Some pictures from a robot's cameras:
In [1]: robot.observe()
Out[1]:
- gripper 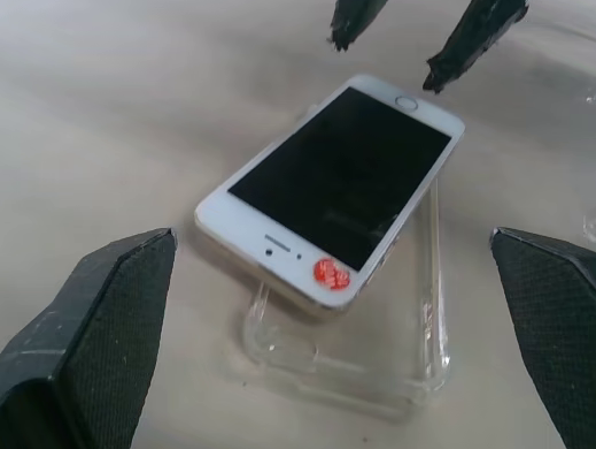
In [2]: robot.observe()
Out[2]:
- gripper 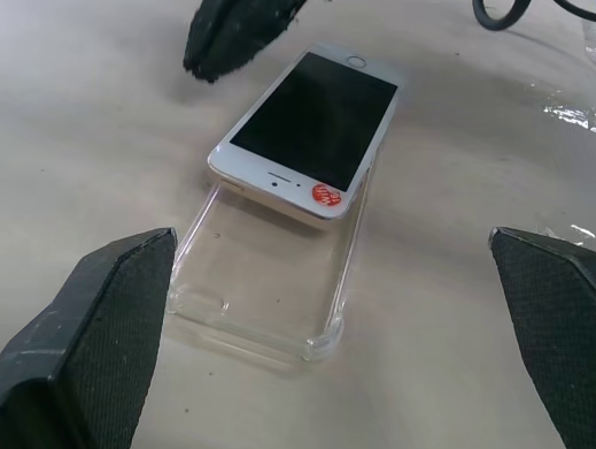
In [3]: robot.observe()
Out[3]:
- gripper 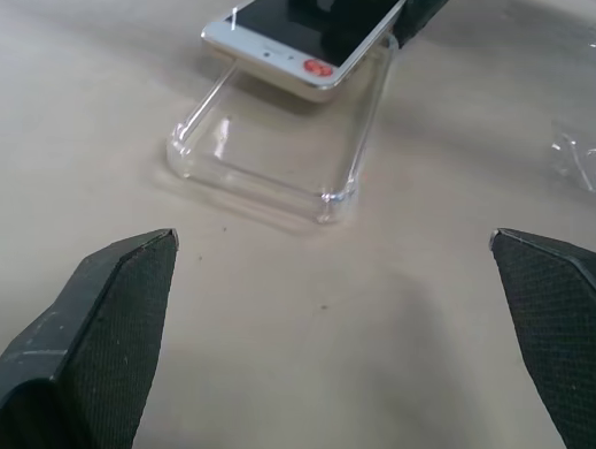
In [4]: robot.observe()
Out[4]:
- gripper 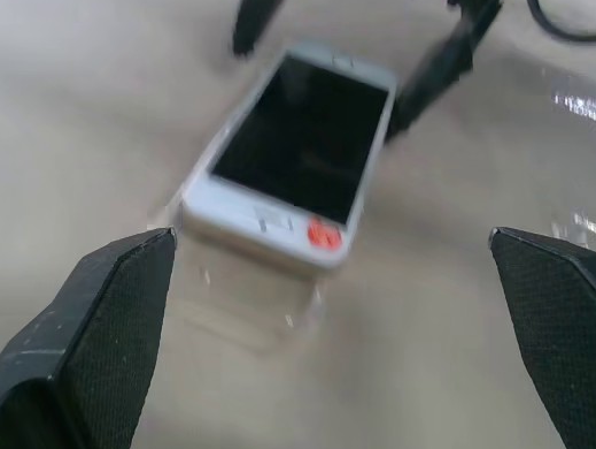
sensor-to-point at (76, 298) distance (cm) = 6.4
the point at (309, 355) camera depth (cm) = 13.2
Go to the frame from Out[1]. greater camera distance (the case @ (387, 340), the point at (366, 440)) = case @ (387, 340)
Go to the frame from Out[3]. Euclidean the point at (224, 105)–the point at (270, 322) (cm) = 8.9
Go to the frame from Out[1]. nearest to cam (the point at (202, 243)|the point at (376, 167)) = point at (202, 243)
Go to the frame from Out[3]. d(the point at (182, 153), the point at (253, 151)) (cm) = 2.3
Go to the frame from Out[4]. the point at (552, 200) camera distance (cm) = 20.2
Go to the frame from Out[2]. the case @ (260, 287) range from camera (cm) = 14.9
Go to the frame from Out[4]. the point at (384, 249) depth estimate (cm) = 16.2
